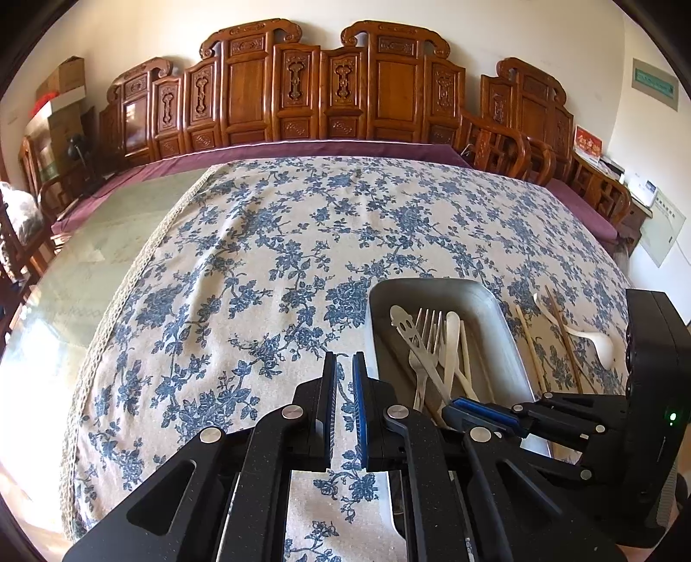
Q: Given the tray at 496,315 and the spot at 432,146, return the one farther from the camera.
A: The spot at 432,146.
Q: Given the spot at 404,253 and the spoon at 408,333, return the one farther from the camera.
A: The spot at 404,253.
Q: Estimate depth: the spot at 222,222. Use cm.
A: 38.3 cm.
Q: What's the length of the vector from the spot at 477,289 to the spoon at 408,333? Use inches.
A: 3.4 in.
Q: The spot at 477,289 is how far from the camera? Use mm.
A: 232 mm.
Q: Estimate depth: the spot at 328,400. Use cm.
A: 8.9 cm.
